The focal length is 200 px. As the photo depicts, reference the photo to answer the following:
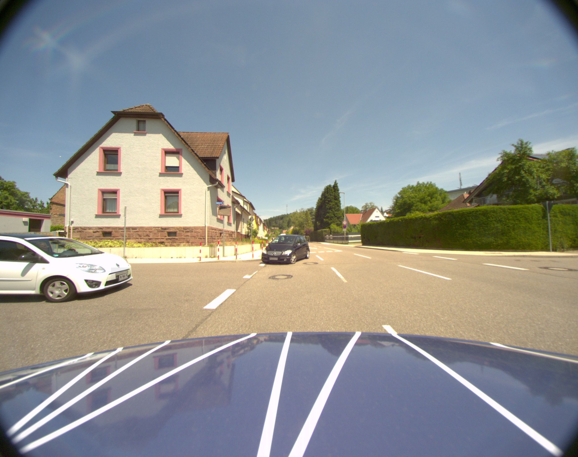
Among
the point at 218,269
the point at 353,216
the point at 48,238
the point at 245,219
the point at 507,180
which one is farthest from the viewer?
the point at 353,216

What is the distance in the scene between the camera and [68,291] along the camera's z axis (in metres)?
4.34

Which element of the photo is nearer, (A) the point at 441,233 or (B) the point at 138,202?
(B) the point at 138,202

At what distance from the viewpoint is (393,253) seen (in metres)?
14.9

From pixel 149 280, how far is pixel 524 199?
23550mm

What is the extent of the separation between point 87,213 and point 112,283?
1211cm

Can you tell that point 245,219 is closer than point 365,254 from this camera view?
No

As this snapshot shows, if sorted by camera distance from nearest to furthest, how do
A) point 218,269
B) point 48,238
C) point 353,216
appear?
point 218,269
point 48,238
point 353,216

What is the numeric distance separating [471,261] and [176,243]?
1690cm

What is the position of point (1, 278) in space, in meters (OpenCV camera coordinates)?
(-5.99, 0.98, 4.21)

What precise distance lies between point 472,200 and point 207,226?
101 ft

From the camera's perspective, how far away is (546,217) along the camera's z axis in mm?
12894

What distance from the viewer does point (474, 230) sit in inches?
536

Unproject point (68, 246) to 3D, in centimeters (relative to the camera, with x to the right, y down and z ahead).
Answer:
(-603, 42, 553)

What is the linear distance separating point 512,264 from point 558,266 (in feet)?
4.35

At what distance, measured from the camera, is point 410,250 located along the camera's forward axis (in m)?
16.0

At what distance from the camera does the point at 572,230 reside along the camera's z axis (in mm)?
12899

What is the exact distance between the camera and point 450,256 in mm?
12327

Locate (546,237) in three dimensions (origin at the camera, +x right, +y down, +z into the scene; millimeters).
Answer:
(16128, 451, 12780)

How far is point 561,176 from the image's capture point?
14894 mm

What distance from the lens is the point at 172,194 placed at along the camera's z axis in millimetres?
14355

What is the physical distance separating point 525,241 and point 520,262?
4.81 meters
